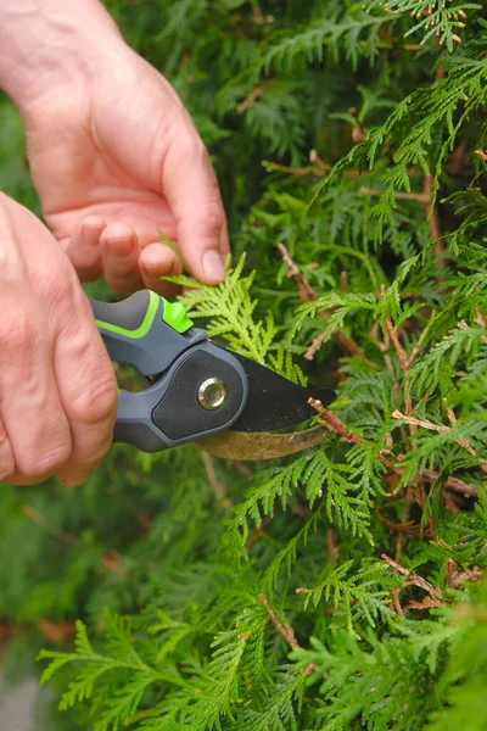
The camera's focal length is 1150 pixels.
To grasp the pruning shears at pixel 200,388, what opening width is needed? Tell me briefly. The pruning shears at pixel 200,388 has a width of 5.5 centimeters.
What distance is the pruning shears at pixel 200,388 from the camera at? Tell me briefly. Along the camera's viewing axis, the pruning shears at pixel 200,388 is 52.4 centimeters out.
